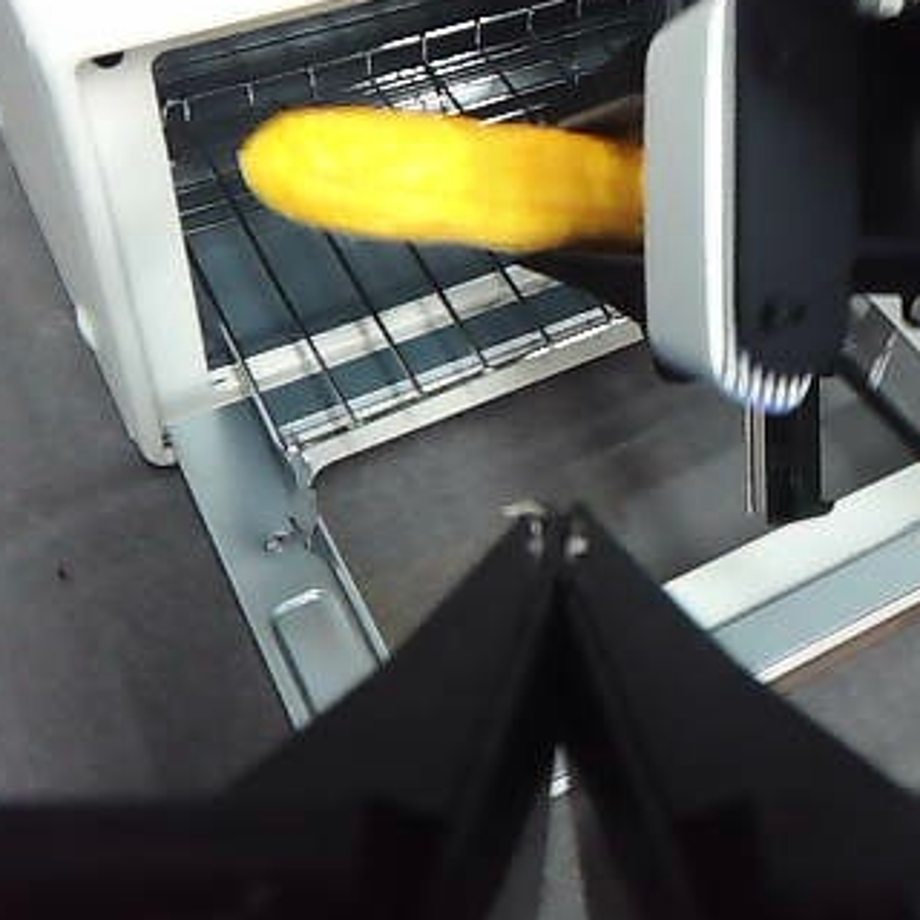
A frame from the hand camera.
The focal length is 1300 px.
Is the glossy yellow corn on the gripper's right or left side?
left

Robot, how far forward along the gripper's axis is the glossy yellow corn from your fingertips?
130 millimeters

